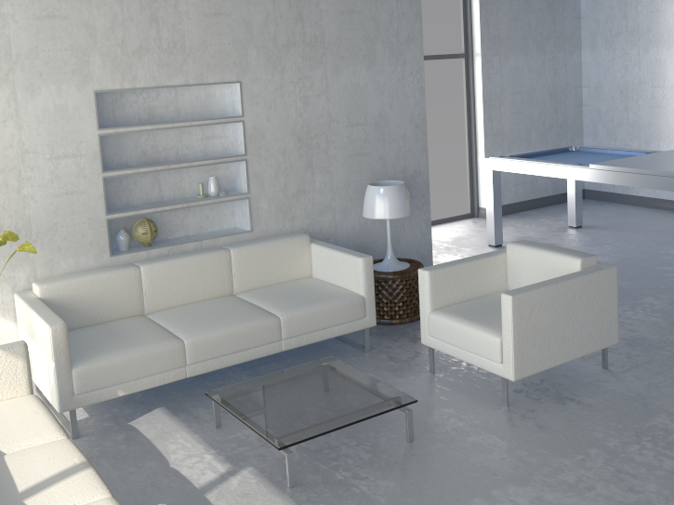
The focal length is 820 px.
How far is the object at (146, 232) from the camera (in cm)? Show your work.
Endpoints: (145, 217), (145, 246)
True size ~ 18.1 cm
Size in the image = 246 - 217 = 29 px
Distance = focal length * true size / size in the image = 820 * 18.1 / 29 = 511.8 cm
